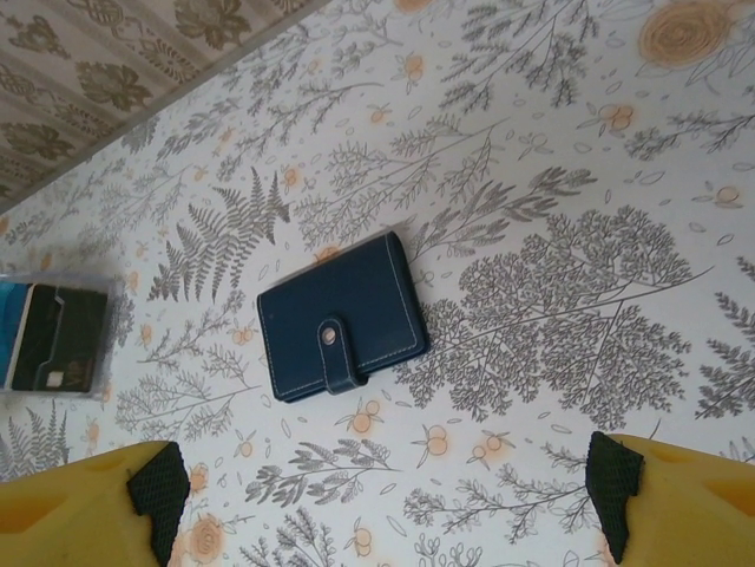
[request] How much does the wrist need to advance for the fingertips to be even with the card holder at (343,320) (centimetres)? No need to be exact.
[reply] That'd be 17cm.
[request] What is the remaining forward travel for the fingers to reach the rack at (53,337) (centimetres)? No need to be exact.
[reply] 25cm or so.
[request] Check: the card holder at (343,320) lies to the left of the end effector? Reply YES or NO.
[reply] YES
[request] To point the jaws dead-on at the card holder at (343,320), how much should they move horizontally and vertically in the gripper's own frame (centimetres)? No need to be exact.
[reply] You'd move 2cm to the left and 6cm down.
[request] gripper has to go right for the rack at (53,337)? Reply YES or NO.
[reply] NO
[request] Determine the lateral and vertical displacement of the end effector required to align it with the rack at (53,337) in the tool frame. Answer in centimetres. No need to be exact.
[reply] Shift 27cm to the left and 13cm down.
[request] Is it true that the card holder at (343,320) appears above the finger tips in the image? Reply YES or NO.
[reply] YES.
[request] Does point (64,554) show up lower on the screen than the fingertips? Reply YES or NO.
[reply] YES.
